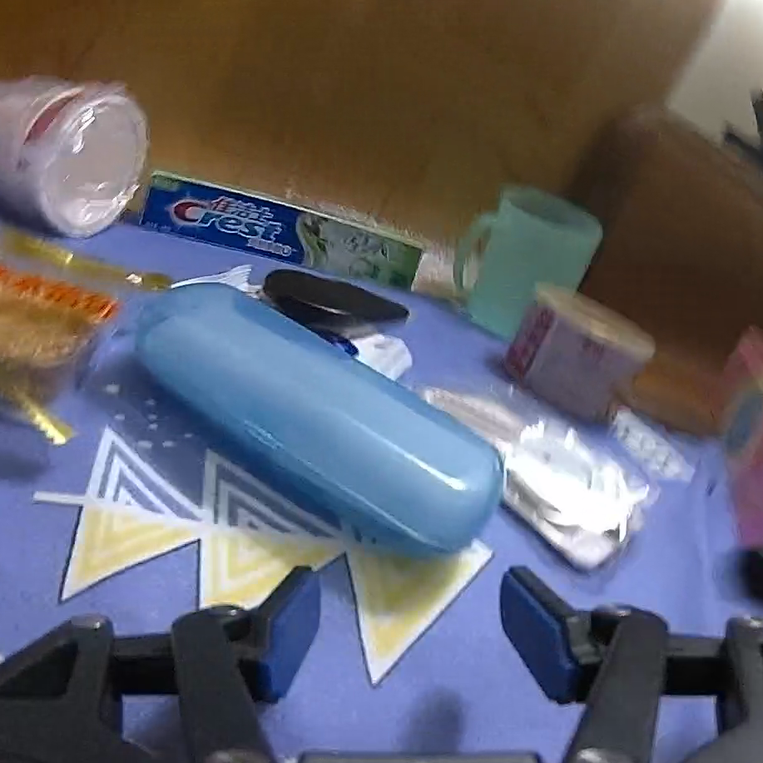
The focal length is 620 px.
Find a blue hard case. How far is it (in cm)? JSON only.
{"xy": [314, 415], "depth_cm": 19.0}
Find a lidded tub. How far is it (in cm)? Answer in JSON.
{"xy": [580, 357], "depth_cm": 34.4}
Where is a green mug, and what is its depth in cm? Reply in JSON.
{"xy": [530, 265], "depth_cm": 41.8}
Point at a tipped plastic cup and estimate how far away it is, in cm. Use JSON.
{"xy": [56, 157], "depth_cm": 25.9}
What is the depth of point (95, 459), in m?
0.175
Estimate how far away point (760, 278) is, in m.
0.546
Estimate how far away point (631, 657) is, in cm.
8.5
